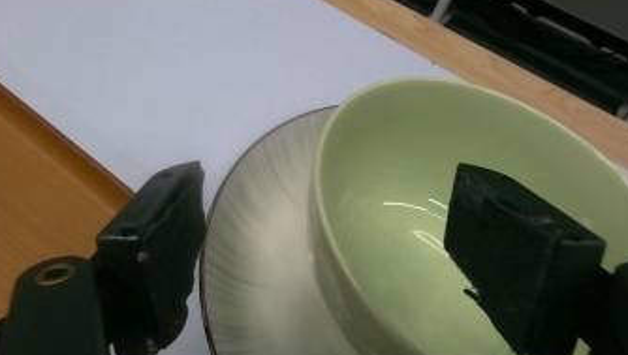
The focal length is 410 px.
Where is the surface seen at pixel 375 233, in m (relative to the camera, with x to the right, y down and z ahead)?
(0.027, 0.026, 0.189)

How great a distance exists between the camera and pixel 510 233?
0.263 ft

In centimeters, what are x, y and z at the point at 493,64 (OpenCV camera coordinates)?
(16.0, -10.1, 37.5)

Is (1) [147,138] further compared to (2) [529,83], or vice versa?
(2) [529,83]

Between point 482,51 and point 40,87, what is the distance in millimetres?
356

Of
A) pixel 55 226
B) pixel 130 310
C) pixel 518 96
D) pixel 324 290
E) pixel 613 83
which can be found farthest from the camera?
pixel 613 83

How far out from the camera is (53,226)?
0.16 m

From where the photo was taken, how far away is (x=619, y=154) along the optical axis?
13.14 inches

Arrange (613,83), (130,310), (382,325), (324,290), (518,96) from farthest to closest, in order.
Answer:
(613,83) > (518,96) > (324,290) > (382,325) > (130,310)

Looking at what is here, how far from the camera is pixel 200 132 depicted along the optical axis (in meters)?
0.22

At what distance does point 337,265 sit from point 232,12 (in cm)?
24.3

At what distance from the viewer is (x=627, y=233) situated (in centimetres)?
15.8

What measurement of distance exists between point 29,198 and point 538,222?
0.19 metres

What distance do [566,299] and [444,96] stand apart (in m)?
0.12

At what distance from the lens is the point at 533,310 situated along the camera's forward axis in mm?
75

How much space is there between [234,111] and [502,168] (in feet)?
0.46

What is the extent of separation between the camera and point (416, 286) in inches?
7.16

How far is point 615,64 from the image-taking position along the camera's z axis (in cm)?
175.6

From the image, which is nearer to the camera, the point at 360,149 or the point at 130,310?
the point at 130,310

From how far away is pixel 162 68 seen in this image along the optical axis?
0.24 metres

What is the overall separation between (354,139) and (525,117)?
7.2 cm

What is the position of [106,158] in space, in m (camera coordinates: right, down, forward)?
(-0.102, -0.009, 0.193)

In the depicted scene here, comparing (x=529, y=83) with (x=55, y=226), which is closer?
(x=55, y=226)
